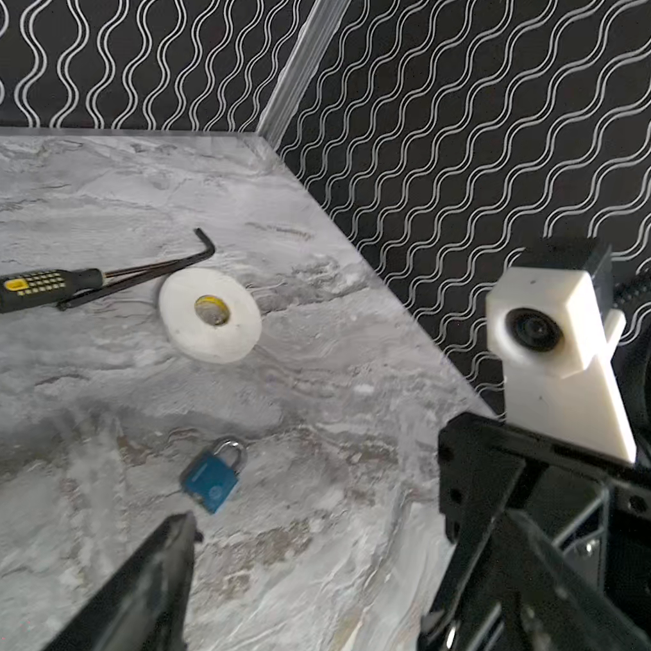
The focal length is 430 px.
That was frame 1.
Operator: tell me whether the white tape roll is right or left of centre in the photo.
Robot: left
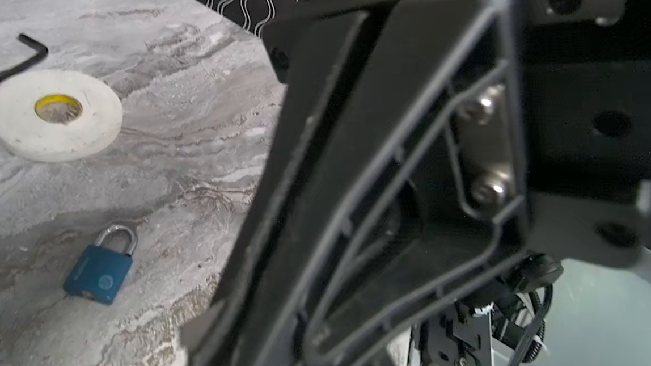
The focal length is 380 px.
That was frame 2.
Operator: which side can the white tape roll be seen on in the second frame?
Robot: left
